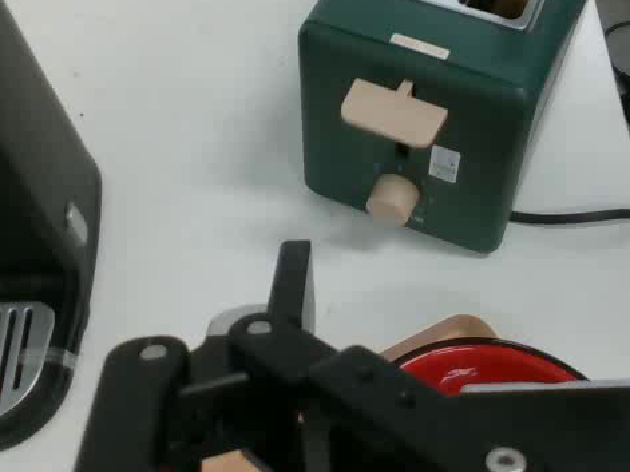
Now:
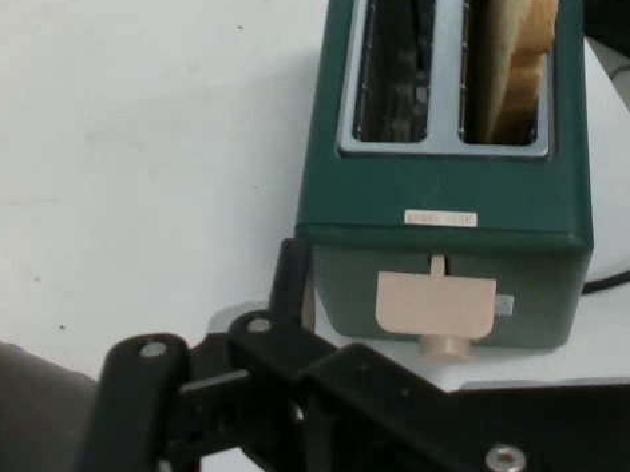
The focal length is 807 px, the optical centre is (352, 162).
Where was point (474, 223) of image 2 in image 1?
[445, 57]
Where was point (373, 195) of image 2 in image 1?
[372, 17]
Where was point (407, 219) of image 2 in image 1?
[392, 40]
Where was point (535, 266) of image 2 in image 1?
[484, 113]
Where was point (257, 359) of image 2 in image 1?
on the gripper
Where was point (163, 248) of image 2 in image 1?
[185, 83]
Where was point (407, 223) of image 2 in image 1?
[391, 42]
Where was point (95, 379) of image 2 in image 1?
[90, 159]
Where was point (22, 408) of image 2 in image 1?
[31, 103]
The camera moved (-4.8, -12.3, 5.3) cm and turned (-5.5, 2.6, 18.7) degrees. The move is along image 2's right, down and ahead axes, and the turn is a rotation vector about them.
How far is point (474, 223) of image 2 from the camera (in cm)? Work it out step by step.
Same point in image 1: (445, 57)
Lens distortion: small
With the camera's turn undone = (445, 57) rotated by (5.5, -2.6, -18.7) degrees = (358, -40)
Shift in y = -40 − 223 = -263 px
Pixels from centre = -40 − 162 = -202 px
Depth = (focal length × move down − pixels from centre × move ahead) / shift = (807 × (-12.3) − (-202) × 5.3) / (-263) = (-9926.1 − (-1070.6)) / (-263) = -8855.5 / (-263) = 33.7 cm
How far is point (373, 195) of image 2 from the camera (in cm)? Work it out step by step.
Same point in image 1: (372, 17)
Lens distortion: small
With the camera's turn undone = (372, 17) rotated by (5.5, -2.6, -18.7) degrees = (275, -56)
Shift in y = -56 − 195 = -251 px
Pixels from centre = -56 − 162 = -218 px
Depth = (focal length × move down − pixels from centre × move ahead) / shift = (807 × (-12.3) − (-218) × 5.3) / (-251) = (-9926.1 − (-1155.4)) / (-251) = -8770.7 / (-251) = 34.9 cm
